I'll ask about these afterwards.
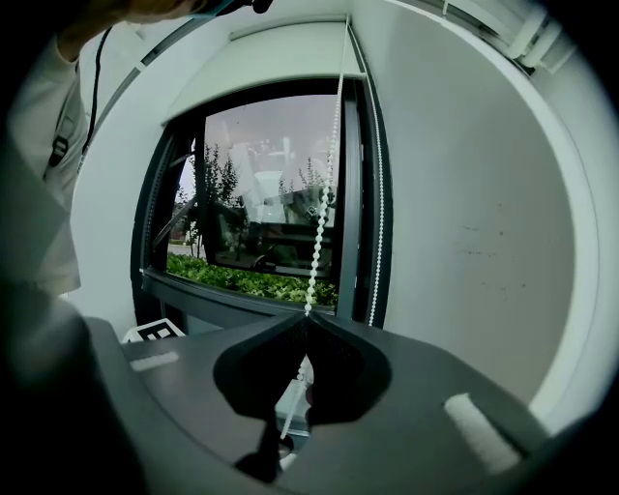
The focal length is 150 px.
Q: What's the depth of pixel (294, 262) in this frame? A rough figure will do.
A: 607 mm
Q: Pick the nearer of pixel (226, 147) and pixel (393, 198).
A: pixel (393, 198)
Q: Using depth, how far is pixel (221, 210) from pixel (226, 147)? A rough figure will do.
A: 268 mm
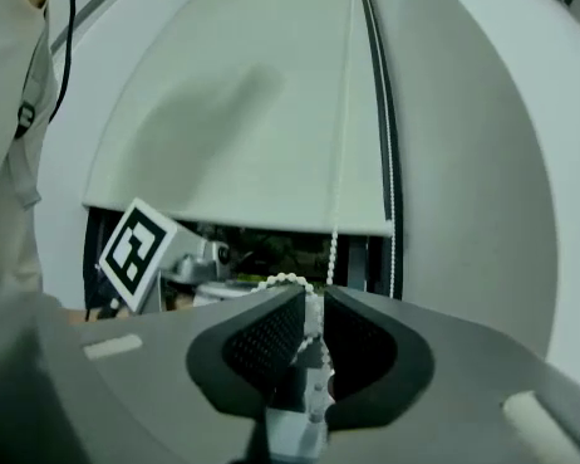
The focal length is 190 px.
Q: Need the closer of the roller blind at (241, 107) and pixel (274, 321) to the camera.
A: pixel (274, 321)
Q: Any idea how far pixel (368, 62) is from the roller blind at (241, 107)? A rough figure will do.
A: 277 mm
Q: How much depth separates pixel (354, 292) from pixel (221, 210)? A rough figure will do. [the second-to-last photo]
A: 310 mm
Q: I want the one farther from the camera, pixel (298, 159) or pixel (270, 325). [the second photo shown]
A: pixel (298, 159)
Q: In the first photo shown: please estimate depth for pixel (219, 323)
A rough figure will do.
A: 297 mm
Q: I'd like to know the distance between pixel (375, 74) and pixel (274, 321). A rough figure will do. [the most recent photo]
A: 422 mm
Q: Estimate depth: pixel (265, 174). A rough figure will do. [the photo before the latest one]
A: 507 mm
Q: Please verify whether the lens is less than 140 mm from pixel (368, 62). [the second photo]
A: no
